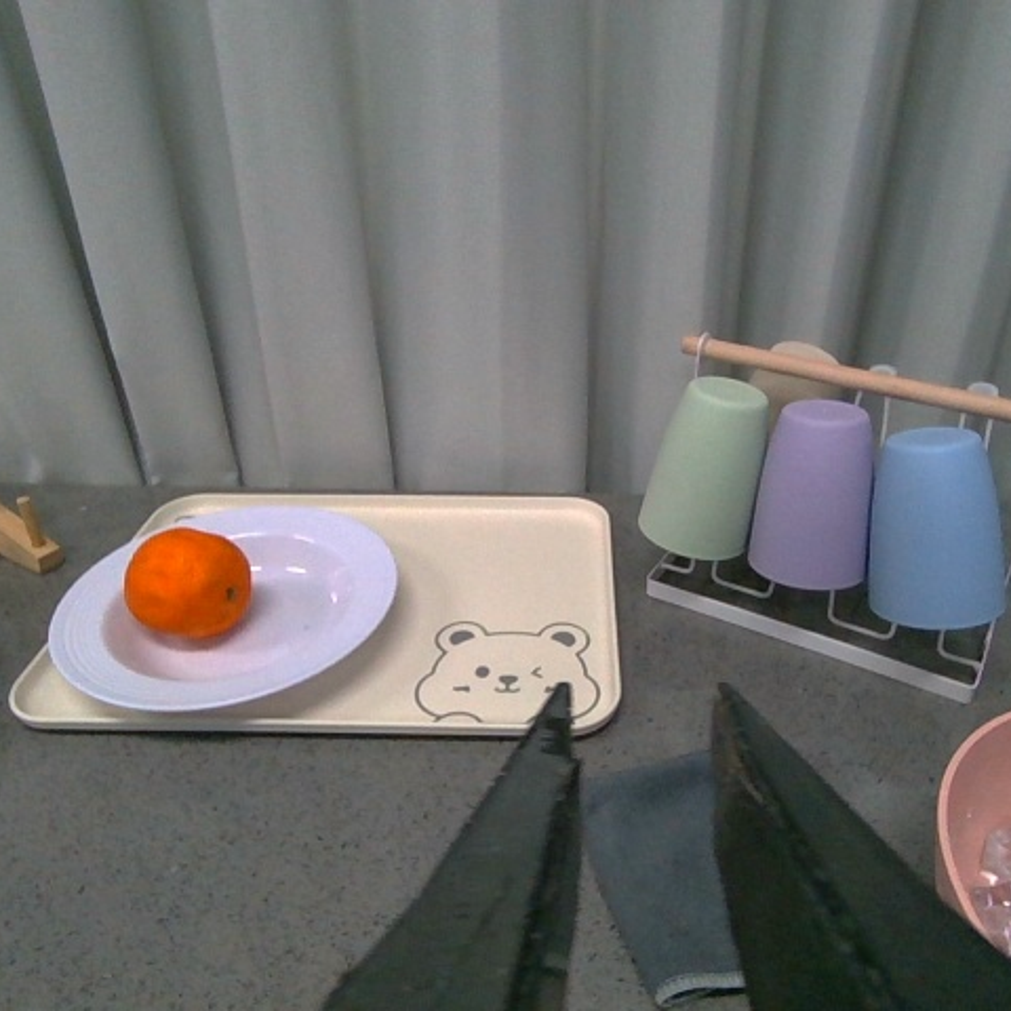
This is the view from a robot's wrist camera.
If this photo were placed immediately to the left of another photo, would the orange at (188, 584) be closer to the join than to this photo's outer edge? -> No.
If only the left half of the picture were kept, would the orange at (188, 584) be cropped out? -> No.
